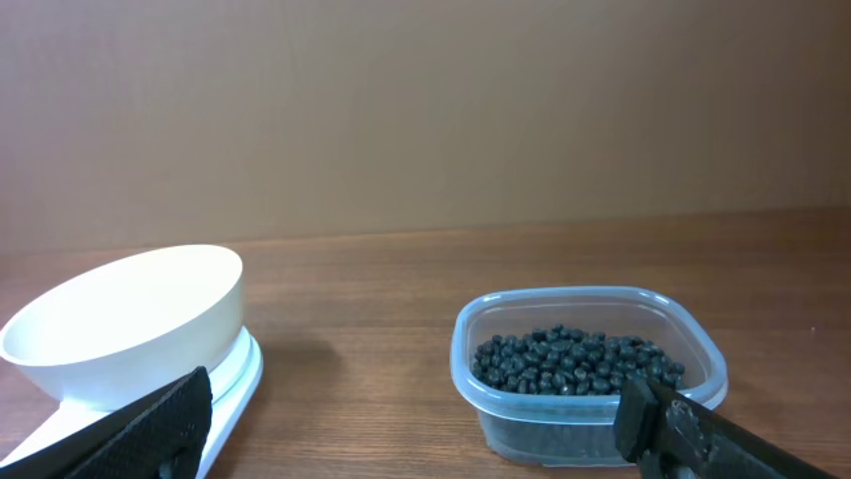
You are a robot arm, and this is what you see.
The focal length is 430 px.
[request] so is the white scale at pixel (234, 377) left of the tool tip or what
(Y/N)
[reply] Y.
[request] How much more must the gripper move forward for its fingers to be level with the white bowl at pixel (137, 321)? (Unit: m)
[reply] Around 0.257 m.
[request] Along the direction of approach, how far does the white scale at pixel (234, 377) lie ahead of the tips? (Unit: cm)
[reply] Around 19.4 cm.
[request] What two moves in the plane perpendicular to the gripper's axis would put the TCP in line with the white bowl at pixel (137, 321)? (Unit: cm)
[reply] 26.6 cm left, then 16.4 cm down.
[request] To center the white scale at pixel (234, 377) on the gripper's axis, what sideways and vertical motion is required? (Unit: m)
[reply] 0.151 m left, then 0.173 m down.
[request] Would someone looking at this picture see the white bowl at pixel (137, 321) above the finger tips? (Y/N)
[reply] Y.
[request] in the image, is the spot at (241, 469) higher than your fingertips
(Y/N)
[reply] N.
